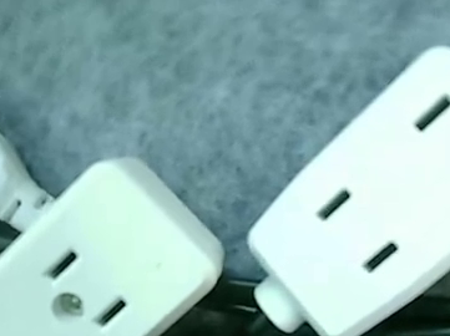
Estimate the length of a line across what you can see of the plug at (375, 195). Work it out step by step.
Actual size ~ 3.4 cm
Endpoints: (328, 146), (446, 270)
Size in pixels = sqrt((446 - 328)**2 + (270 - 146)**2) = 171 px
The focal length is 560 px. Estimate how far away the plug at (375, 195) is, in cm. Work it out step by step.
Distance from the camera = focal length * actual size / size in pixels = 560 * 3.4 / 171 = 11.1 cm
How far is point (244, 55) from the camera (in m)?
0.150
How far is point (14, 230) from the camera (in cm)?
16.3
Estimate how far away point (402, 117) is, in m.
0.108
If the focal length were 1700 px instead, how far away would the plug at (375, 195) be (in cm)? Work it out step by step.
Distance from the camera = focal length * actual size / size in pixels = 1700 * 3.4 / 171 = 33.8 cm
